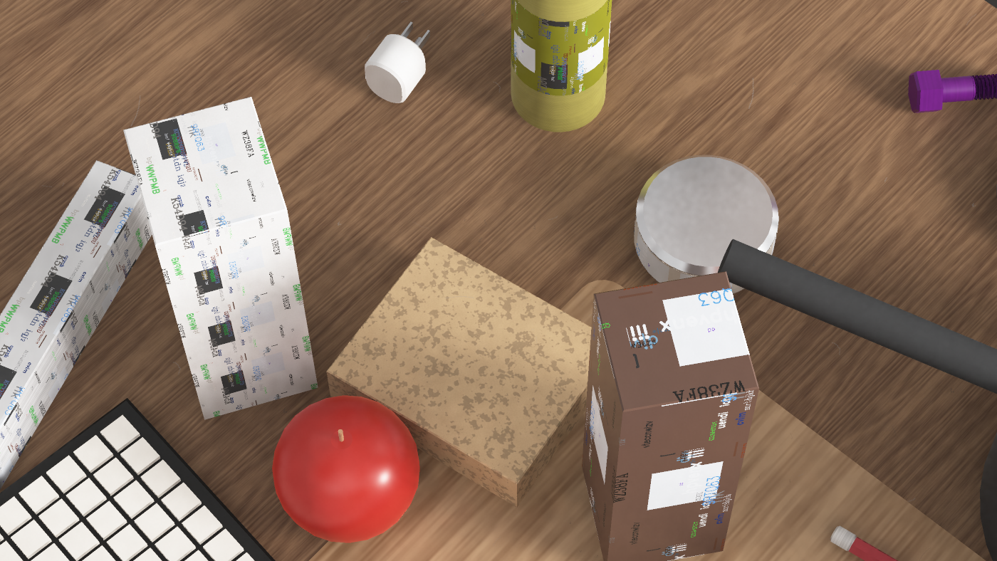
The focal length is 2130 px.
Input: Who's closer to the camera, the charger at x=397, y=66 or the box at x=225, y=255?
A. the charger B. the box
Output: B
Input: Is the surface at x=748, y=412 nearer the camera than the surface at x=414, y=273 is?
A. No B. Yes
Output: B
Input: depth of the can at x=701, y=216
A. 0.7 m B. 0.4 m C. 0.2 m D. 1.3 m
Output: D
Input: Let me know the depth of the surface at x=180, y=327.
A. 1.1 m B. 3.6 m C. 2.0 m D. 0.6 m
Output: A
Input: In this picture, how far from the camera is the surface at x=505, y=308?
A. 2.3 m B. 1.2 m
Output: B
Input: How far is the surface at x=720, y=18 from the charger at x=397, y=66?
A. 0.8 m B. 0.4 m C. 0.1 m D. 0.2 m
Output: D
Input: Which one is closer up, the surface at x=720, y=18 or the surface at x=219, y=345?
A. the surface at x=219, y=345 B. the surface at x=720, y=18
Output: A
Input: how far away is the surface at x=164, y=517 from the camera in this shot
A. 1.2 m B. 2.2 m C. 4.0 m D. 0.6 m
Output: A
